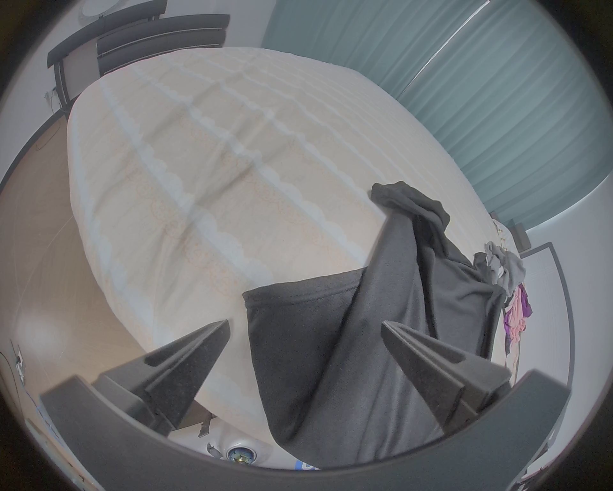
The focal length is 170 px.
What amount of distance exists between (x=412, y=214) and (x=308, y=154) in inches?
5.62

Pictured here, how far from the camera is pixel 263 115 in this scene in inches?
7.07

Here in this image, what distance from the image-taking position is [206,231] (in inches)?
4.32

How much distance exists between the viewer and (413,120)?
0.692 m

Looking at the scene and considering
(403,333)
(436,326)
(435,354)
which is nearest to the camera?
(435,354)

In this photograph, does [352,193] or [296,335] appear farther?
[352,193]

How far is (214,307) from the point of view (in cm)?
9.5

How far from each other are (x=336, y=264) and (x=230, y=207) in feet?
0.329

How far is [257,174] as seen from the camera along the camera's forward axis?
144 millimetres

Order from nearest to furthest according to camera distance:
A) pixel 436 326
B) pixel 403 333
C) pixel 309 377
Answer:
1. pixel 403 333
2. pixel 309 377
3. pixel 436 326

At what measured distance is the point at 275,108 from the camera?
0.195 m

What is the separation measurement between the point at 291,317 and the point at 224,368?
56 millimetres

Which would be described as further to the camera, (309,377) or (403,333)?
(309,377)

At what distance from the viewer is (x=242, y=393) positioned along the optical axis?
0.081m

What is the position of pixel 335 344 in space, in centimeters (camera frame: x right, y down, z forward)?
(2.2, 7.3, 11.1)

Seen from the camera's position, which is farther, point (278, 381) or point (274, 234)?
point (274, 234)

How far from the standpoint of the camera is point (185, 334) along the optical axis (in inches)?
3.26

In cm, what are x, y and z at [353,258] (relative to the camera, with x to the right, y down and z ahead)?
(4.4, 1.2, 15.1)

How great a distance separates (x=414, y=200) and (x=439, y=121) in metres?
1.486

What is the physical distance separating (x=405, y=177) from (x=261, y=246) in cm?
29.2

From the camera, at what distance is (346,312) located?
123 mm

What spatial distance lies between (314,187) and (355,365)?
0.545 feet

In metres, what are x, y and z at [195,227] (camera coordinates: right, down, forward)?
(-0.081, -0.014, 0.107)
